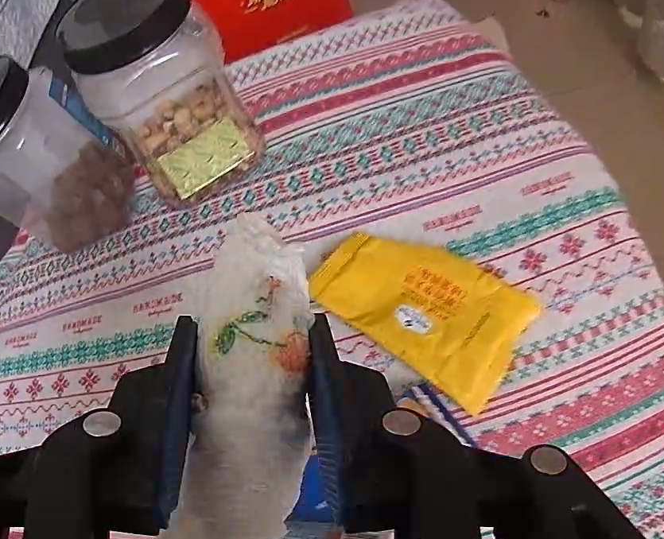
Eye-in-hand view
The photo places the point at (207, 206) at a depth of 36.8 cm.
The point at (215, 36) has a depth from the camera of 27.9 cm.
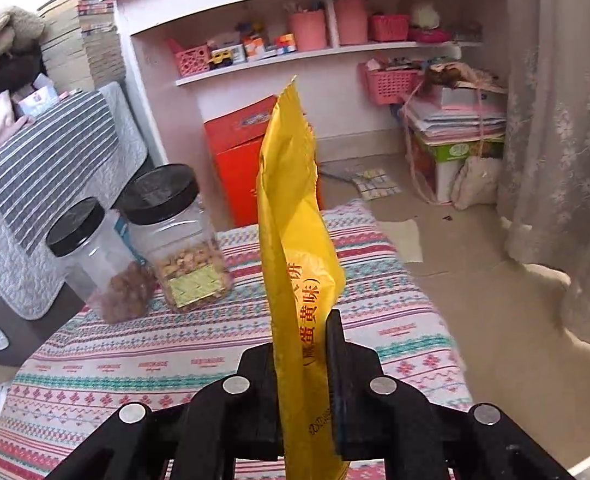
The photo places the point at (513, 292) at a depth of 64.0 cm.
The point at (125, 326) has a depth from the camera of 41.9 cm.
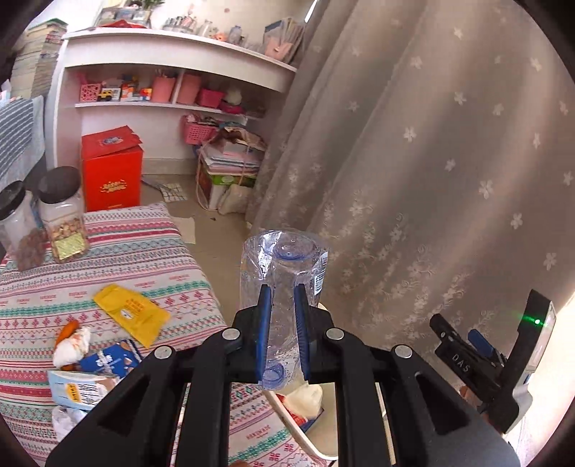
The photo places the point at (287, 181) at a depth of 73.0 cm.
The point at (374, 254) has a depth from the camera of 60.4 cm.
